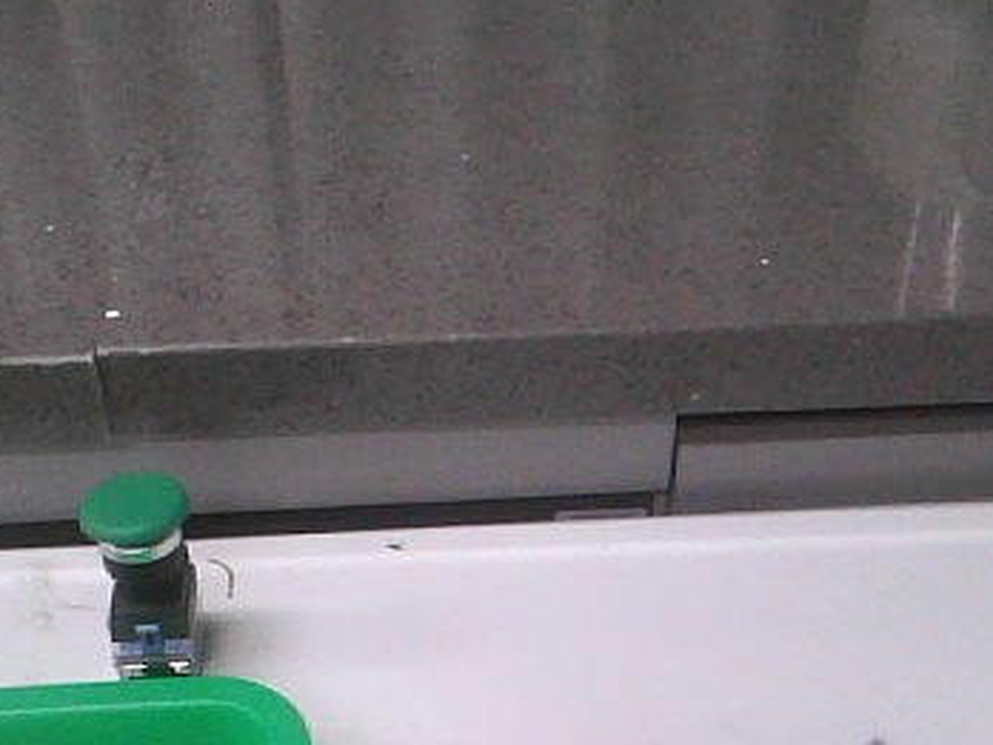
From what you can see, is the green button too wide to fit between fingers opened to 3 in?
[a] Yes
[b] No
b

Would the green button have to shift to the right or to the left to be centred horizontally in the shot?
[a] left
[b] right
b

